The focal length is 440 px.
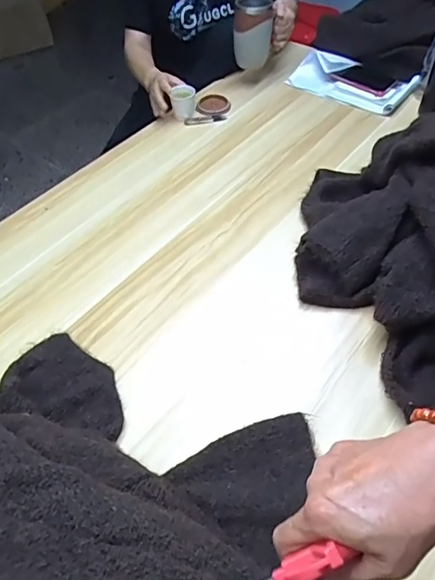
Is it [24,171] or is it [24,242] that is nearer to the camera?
[24,242]

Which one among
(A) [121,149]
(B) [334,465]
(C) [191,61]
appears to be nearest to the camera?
(B) [334,465]

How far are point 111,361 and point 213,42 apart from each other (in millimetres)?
980

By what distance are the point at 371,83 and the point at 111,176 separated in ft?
2.155

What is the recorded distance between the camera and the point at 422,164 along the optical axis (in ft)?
2.415

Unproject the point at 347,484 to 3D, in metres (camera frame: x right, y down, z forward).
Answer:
(0.083, 0.125, 0.277)

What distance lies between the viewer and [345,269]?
2.341 ft

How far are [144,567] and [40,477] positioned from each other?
0.132 meters

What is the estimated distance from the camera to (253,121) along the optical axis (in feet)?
3.548

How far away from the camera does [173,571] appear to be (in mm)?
352

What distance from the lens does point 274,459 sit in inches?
22.16

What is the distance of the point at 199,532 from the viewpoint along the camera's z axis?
416 millimetres

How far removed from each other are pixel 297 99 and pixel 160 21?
1.374 ft

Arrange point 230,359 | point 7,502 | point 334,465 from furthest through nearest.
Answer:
point 230,359 → point 7,502 → point 334,465

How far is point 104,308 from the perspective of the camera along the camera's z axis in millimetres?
741

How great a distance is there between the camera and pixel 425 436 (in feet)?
0.898

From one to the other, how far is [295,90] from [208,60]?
0.302m

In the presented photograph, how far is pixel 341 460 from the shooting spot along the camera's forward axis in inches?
11.70

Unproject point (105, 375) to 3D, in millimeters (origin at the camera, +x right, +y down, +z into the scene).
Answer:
(-167, 128, 650)

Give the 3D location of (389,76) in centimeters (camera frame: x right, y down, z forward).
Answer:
(43.0, -53.0, 114.1)

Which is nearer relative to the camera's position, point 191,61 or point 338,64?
point 338,64

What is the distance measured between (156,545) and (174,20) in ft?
4.073
